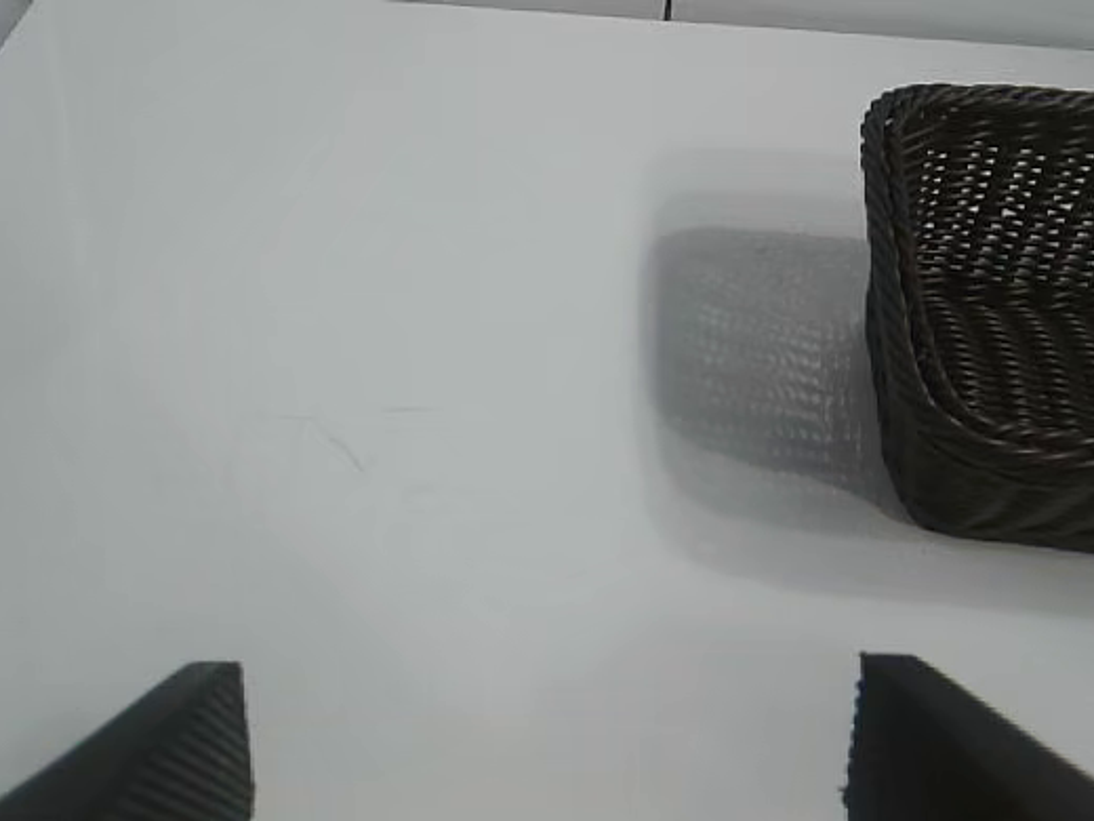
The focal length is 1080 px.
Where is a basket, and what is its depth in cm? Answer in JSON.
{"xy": [1044, 306], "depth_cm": 50.6}
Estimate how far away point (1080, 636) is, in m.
0.41
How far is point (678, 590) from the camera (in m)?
0.41
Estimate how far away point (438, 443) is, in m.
0.45
